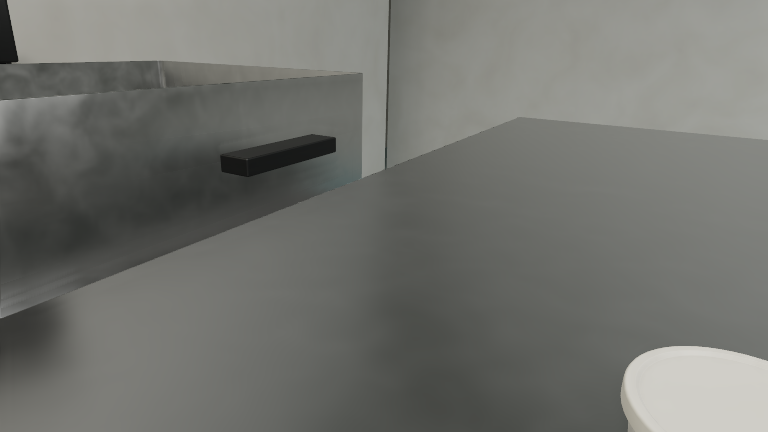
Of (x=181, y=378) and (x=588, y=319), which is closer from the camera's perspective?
(x=181, y=378)

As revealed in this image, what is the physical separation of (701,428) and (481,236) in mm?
376

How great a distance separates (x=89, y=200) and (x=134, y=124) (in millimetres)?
130

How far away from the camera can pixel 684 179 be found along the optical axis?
0.861 metres

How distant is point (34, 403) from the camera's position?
0.304 metres

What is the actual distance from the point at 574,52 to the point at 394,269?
327.9cm

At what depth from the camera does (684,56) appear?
303.4cm

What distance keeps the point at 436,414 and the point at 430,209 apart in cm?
39.2

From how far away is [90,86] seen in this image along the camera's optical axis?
4.830 ft

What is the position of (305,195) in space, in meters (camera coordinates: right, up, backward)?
(-0.179, 0.047, -1.169)

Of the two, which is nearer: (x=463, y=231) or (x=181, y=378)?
(x=181, y=378)

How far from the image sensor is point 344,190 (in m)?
0.748

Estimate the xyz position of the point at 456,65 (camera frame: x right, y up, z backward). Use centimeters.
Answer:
(52.9, 109.8, -374.2)

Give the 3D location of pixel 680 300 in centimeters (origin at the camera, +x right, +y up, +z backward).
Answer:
(25.9, -7.4, -44.8)

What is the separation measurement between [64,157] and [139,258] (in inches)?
7.87

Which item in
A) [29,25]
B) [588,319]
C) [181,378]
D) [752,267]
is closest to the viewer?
[181,378]

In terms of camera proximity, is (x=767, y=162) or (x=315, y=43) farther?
(x=315, y=43)

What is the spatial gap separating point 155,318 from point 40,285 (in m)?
0.413

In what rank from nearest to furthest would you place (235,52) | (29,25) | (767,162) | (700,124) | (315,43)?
(767,162) < (29,25) < (235,52) < (315,43) < (700,124)

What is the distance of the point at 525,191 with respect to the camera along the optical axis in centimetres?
76.7

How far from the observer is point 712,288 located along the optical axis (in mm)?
472

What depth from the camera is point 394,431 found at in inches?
11.38

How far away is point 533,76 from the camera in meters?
3.493
